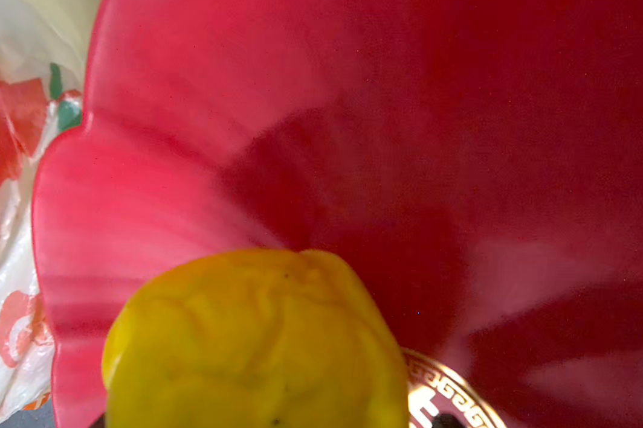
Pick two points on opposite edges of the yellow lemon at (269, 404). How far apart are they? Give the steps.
Actual span ≈ 6.1 cm
Opposite edges: (106, 409), (406, 400)
Apparent span = √((406 - 106)² + (409 - 400)²) = 300 px
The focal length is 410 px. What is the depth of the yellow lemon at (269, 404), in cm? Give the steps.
Depth = focal length × actual span / apparent span = 410 × 6.1 / 300 = 8.3 cm
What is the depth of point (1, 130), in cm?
10.8
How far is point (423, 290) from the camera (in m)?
0.102
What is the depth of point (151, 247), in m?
0.134
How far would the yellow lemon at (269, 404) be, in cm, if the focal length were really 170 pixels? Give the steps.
Depth = focal length × actual span / apparent span = 170 × 6.1 / 300 = 3.5 cm
